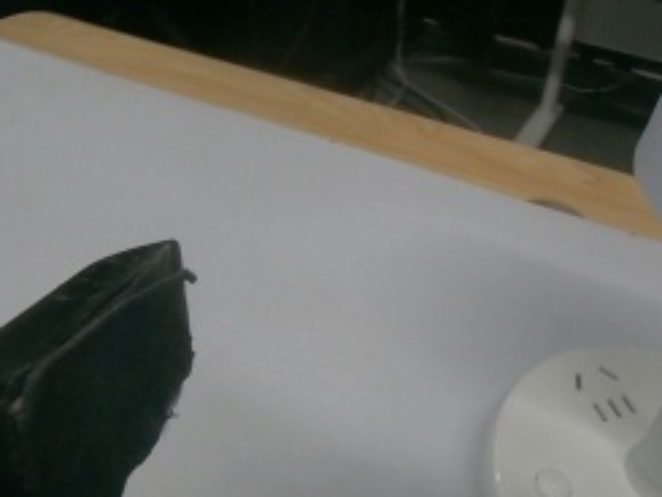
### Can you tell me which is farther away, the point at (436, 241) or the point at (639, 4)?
the point at (639, 4)

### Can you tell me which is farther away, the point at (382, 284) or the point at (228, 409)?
the point at (382, 284)

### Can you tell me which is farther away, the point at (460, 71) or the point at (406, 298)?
the point at (460, 71)

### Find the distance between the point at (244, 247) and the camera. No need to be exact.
323 millimeters

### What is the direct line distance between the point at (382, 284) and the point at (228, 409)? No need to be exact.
97 millimeters

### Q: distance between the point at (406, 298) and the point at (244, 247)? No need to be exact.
92 millimeters

